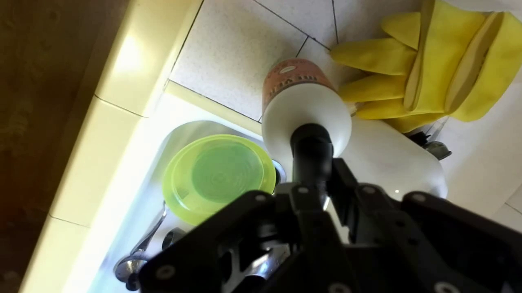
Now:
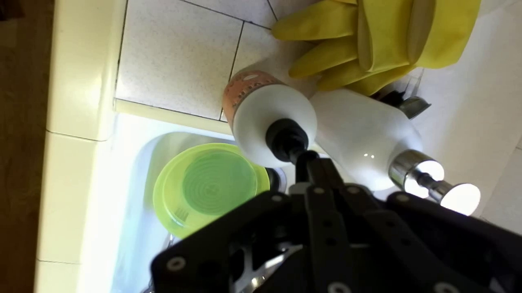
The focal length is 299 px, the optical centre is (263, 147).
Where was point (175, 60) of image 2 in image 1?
[235, 57]
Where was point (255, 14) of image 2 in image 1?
[320, 32]
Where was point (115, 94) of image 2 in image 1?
[170, 76]
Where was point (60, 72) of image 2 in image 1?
[125, 43]
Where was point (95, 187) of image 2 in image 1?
[125, 159]
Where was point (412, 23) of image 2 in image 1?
[456, 77]
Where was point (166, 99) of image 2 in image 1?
[216, 91]
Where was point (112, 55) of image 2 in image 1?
[179, 38]
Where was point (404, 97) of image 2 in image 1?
[428, 139]
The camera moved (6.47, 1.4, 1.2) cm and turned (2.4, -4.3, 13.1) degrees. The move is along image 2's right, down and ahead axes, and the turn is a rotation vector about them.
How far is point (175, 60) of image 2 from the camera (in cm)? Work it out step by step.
In image 1: (235, 57)
Lens distortion: small
Without the rotation = (235, 57) rotated by (-2.4, 4.3, -13.1) degrees = (240, 77)
Shift in x = 240 - 175 = 65 px
Pixels from centre = 240 - 263 = -23 px
Depth = (focal length * move right - pixels from centre * move ahead) / shift = (299 * 6.47 - (-23) * 1.2) / 65 = (1934.53 - (-27.6)) / 65 = 1962.13 / 65 = 30.2 cm
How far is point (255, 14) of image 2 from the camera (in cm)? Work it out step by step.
In image 1: (320, 32)
Lens distortion: small
Without the rotation = (320, 32) rotated by (-2.4, 4.3, -13.1) degrees = (316, 32)
Shift in x = 316 - 255 = 61 px
Pixels from centre = 316 - 263 = 53 px
Depth = (focal length * move right - pixels from centre * move ahead) / shift = (299 * 6.47 - 53 * 1.2) / 61 = (1934.53 - 63.6) / 61 = 1870.93 / 61 = 30.7 cm
